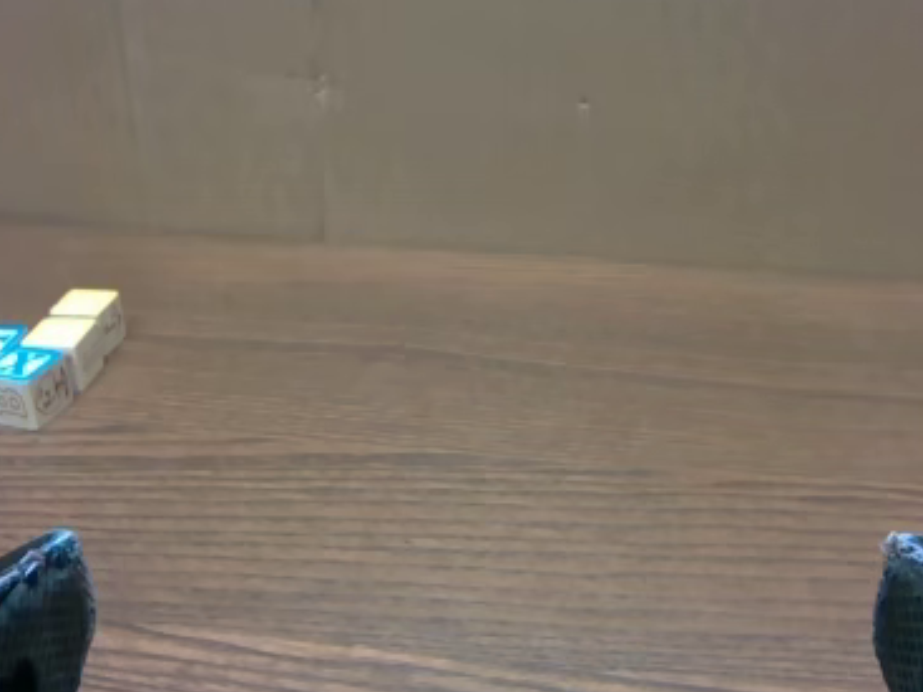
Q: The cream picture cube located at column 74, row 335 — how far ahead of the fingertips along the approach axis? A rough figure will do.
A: About 32 centimetres.
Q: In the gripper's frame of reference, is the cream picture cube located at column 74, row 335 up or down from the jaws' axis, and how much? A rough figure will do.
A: 14 centimetres down.
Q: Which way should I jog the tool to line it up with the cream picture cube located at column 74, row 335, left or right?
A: left
